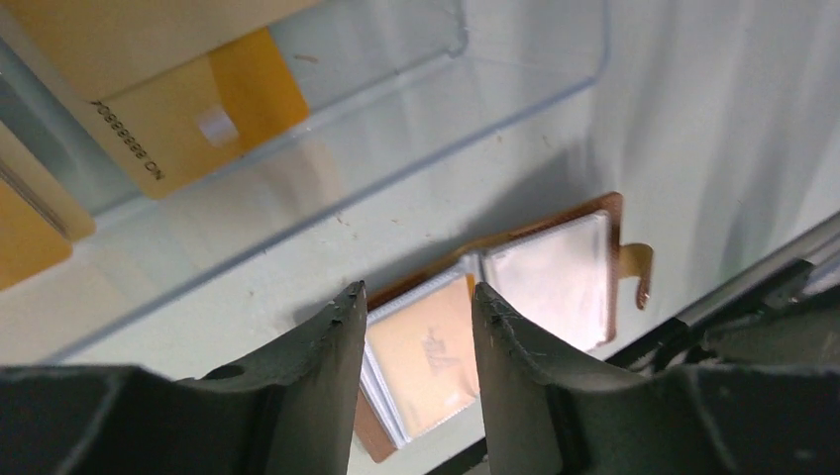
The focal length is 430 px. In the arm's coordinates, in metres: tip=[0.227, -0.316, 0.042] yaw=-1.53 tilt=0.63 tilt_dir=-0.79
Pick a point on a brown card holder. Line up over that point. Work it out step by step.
Brown card holder: at (631, 256)
Where the gripper would land: (381, 253)
Error right in the picture ≈ 0.162 m
Error up in the picture ≈ -0.044 m
Picture right, in the arm's axes = (cos(yaw), sin(yaw)) = (cos(-1.53), sin(-1.53)) = (0.041, -0.999)
Picture up, in the arm's axes = (-sin(yaw), cos(yaw)) = (0.999, 0.041)
Move = error right × picture right + error up × picture up = 0.162 × (0.041, -0.999) + (-0.044) × (0.999, 0.041) = (-0.037, -0.164) m
Target = tip + move = (0.227, -0.316) + (-0.037, -0.164) = (0.190, -0.480) m
Length of the move = √((-0.037)² + (-0.164)²) = 0.168 m
Already lined up (within 0.02 m)? 0.168 ≥ 0.02, so no
